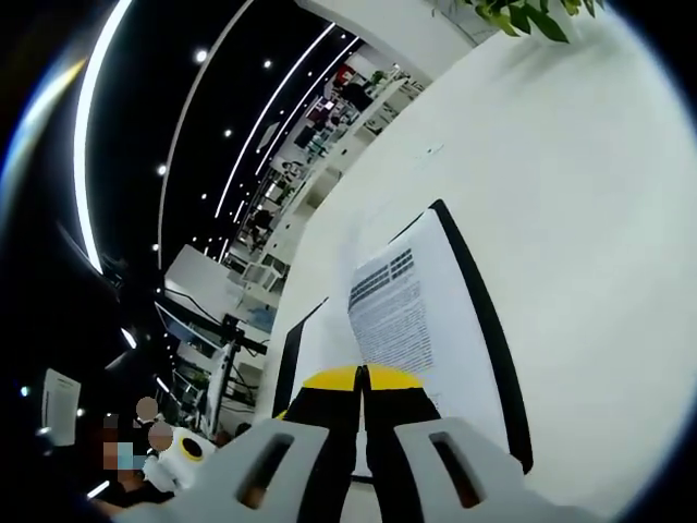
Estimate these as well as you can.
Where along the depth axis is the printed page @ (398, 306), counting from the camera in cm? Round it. Approx. 26cm.
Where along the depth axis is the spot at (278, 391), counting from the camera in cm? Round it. Approx. 45cm.
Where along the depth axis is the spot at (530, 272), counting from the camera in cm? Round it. Approx. 15cm.
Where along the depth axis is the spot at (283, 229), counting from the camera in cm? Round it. Approx. 276cm.
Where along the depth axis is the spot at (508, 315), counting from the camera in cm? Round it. Approx. 15cm.
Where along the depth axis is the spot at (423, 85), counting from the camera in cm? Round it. Approx. 211cm.
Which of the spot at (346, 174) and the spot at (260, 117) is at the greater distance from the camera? The spot at (260, 117).
